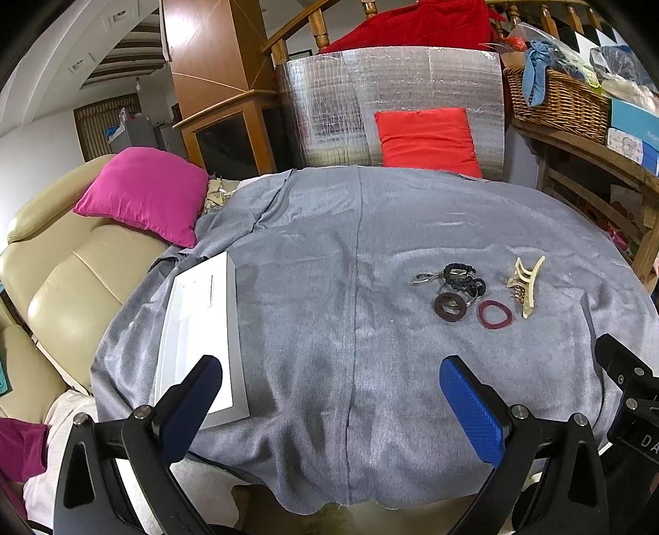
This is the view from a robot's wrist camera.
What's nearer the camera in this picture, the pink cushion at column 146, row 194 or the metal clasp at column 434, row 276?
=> metal clasp
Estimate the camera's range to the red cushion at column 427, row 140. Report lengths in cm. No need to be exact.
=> 88
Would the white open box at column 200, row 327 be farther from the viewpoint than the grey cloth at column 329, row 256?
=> no
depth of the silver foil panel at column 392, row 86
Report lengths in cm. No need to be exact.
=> 89
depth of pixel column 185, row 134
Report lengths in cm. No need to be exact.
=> 94
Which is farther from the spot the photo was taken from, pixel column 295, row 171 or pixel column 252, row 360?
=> pixel column 295, row 171
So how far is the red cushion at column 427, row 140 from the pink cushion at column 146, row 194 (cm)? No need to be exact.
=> 99
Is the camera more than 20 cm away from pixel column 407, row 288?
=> yes
